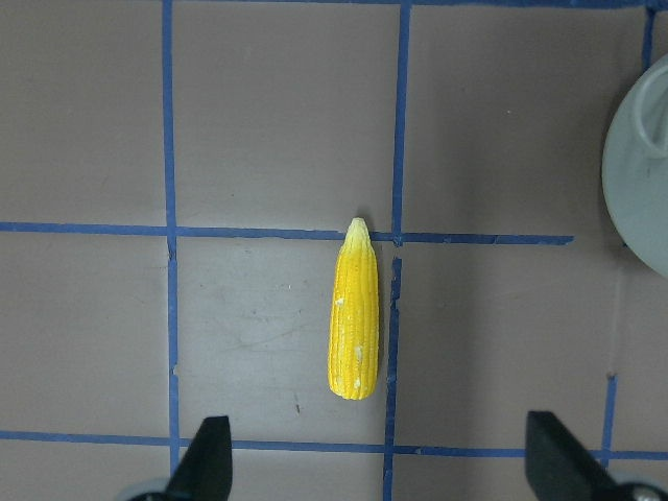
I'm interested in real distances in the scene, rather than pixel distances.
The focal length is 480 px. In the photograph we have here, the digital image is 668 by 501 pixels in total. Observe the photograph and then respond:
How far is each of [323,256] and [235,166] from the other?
5.10 inches

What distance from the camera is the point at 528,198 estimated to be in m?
0.498

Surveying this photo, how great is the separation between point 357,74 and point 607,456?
0.494 meters

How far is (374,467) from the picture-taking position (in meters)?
0.540

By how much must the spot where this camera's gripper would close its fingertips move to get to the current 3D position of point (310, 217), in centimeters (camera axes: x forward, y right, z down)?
(34.5, -4.0, -9.4)

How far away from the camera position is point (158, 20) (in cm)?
48.1

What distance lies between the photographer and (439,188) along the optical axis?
0.498 metres

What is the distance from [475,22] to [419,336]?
1.062ft

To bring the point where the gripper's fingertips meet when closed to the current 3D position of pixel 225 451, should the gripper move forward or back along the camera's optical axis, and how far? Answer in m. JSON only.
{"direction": "back", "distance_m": 0.021}

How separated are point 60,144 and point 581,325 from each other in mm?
578

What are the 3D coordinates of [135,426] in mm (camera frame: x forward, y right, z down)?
(538, -224, 193)

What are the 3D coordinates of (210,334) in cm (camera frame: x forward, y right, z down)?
(52.3, -13.7, 8.9)

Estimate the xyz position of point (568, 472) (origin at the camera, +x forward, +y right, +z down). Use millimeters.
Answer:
(119, 57, 54)

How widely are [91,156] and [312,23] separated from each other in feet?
0.863

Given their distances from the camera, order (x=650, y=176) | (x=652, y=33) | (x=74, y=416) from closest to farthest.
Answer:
(x=650, y=176) → (x=652, y=33) → (x=74, y=416)

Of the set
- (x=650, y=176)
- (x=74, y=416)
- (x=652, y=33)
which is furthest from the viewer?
(x=74, y=416)

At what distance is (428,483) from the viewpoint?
0.541 m

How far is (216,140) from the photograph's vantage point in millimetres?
495

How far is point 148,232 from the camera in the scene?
0.509 meters

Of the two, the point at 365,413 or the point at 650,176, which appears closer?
the point at 650,176

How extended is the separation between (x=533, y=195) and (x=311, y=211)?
229 mm

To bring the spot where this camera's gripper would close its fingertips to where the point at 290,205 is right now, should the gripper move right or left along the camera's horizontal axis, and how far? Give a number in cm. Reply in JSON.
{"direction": "left", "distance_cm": 6.0}

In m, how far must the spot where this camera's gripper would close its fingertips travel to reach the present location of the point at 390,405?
0.389

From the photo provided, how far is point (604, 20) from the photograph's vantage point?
0.474 meters

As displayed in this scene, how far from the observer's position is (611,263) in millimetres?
505

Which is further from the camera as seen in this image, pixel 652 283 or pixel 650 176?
pixel 652 283
